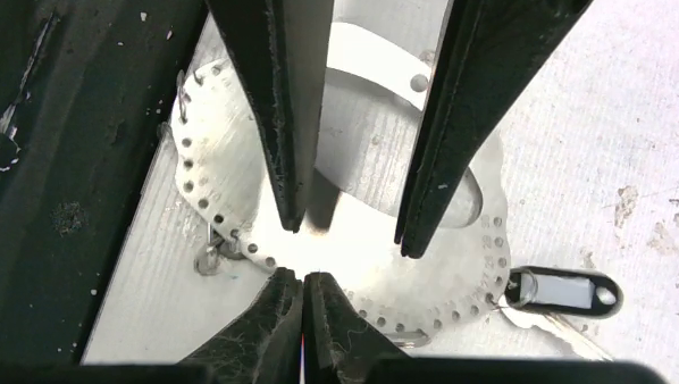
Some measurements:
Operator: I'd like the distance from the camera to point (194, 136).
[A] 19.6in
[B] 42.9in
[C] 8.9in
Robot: C
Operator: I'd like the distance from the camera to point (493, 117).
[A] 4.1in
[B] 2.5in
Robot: A
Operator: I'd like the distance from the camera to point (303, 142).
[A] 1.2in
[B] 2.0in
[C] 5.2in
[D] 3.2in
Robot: C
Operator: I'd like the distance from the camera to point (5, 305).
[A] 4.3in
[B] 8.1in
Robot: B
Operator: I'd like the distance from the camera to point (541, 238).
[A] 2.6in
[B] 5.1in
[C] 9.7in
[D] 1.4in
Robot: C
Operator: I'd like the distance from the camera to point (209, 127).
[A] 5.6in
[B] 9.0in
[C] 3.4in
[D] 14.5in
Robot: B
